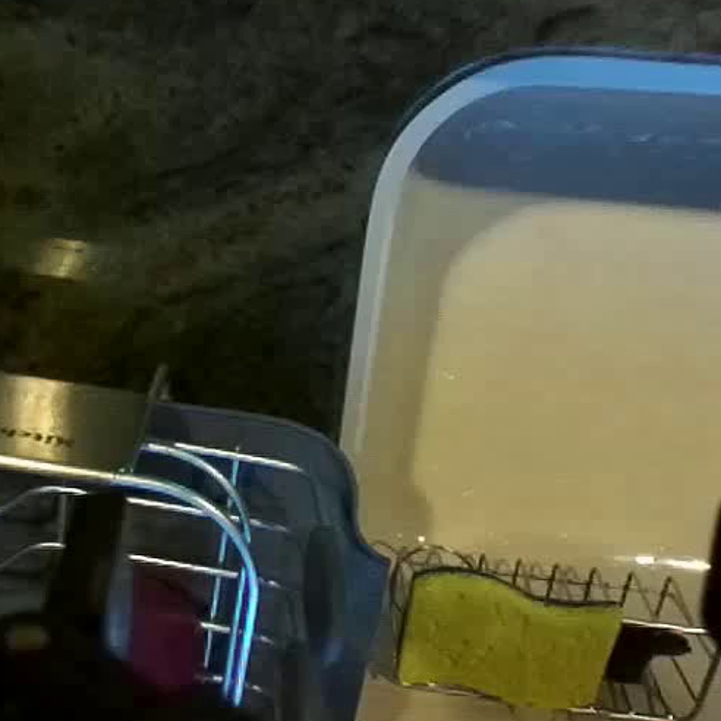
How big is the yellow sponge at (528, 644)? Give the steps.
True size ≈ 11.5 cm
Edges: (404, 620), (606, 660)
Size in the image = √((606 − 404)² + (660 − 620)²) = 206 px
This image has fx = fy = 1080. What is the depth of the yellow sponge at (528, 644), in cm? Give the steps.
Depth = focal length × true size / size in the image = 1080 × 11.5 / 206 = 60.3 cm
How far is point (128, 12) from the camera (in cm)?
42.6
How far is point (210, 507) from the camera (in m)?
0.387
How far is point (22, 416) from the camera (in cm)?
41.1
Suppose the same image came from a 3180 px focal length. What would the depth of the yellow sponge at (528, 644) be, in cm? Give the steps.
Depth = focal length × true size / size in the image = 3180 × 11.5 / 206 = 177.5 cm
